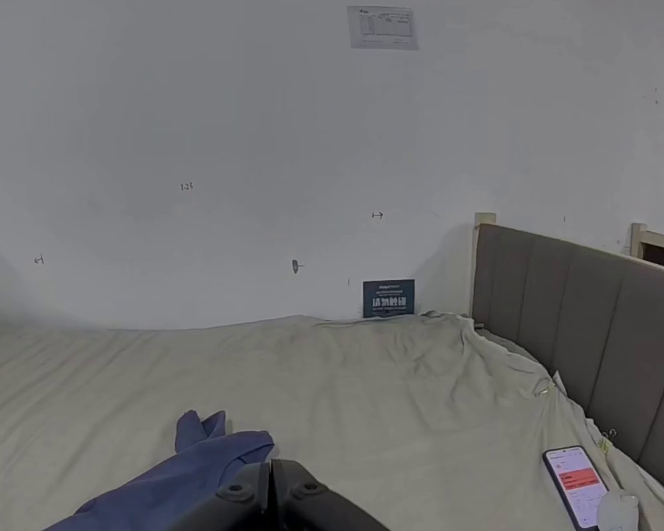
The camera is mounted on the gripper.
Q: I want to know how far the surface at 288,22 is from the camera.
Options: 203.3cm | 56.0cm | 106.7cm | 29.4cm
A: 106.7cm
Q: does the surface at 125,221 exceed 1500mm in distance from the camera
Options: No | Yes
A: No
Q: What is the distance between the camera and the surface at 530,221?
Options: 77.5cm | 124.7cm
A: 124.7cm
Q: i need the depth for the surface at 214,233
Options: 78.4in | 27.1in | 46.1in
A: 46.1in
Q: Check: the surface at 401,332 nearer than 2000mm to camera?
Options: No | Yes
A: Yes
